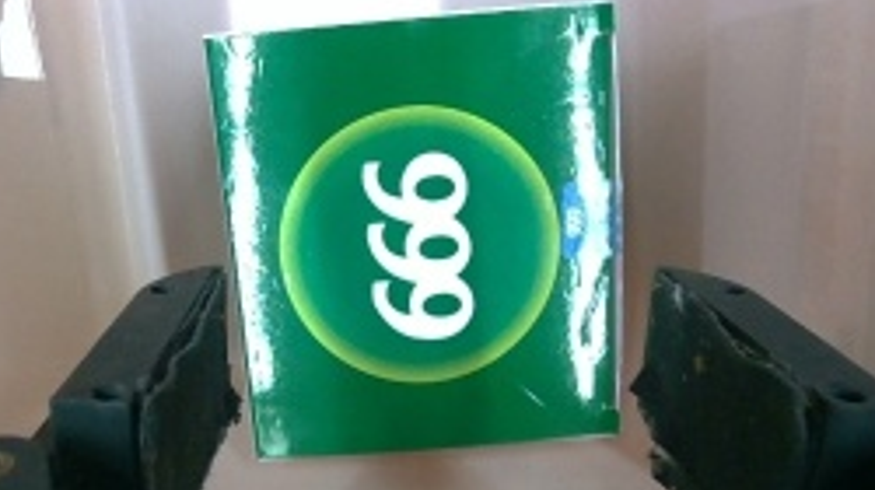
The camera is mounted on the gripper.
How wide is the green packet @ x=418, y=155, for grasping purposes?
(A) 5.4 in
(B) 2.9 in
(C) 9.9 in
B
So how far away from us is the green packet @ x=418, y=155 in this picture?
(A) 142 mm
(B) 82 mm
A
